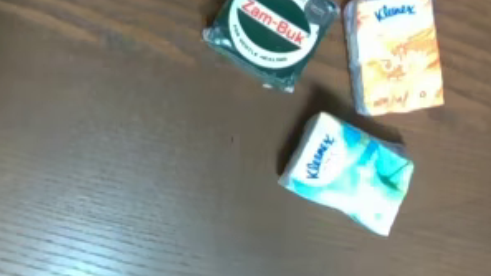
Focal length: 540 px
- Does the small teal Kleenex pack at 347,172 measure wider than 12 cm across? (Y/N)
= N
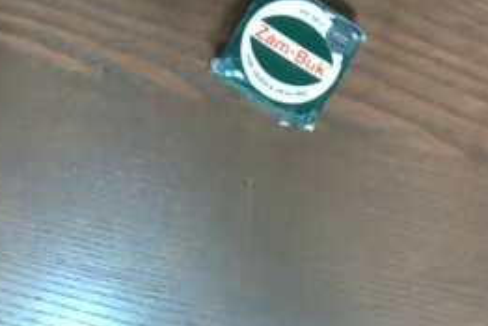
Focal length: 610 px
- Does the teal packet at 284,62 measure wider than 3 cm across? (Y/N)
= Y
